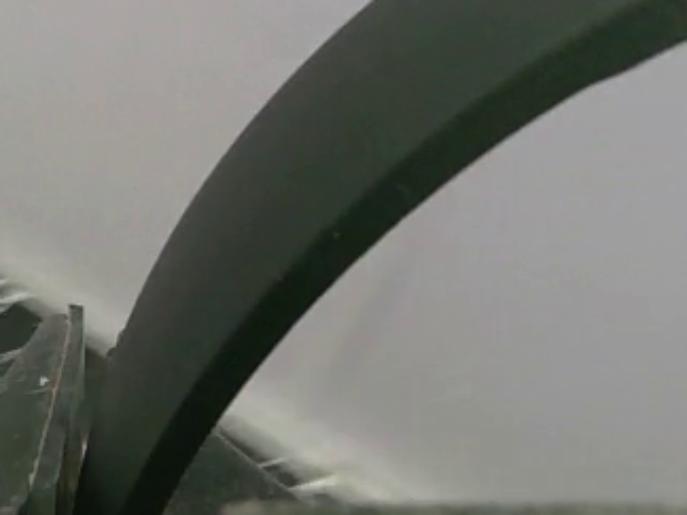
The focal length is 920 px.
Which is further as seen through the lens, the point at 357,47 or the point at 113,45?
the point at 113,45

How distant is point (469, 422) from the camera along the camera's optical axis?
607 millimetres

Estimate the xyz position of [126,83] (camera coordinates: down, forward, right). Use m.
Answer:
(-0.108, 0.555, -0.133)

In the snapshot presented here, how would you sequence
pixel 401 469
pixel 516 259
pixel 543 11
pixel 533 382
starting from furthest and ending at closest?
1. pixel 401 469
2. pixel 533 382
3. pixel 516 259
4. pixel 543 11

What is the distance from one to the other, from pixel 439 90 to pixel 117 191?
560 millimetres

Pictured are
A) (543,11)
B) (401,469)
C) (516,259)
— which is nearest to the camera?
(543,11)

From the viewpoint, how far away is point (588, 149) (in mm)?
492

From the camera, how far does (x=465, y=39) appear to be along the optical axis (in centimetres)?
6.9

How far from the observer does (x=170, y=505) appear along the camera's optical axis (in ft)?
0.258

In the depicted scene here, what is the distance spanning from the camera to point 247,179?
0.258ft

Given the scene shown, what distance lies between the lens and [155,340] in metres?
0.080

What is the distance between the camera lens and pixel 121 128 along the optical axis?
57.3cm

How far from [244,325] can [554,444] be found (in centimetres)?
54.9

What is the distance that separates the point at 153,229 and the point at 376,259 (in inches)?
5.93

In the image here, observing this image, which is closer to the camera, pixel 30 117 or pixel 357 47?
pixel 357 47

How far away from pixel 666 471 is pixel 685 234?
0.154m

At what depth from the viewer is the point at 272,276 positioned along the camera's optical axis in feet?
0.224

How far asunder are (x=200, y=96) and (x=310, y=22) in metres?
0.085

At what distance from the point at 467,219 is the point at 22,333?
1.037 ft

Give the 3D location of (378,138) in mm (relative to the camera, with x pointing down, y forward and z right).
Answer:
(-8, 67, 2)

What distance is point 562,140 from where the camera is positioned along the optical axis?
494 millimetres

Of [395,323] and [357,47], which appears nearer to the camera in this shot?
[357,47]

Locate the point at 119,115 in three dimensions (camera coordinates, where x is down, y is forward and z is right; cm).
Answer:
(-9.0, 56.9, -14.1)
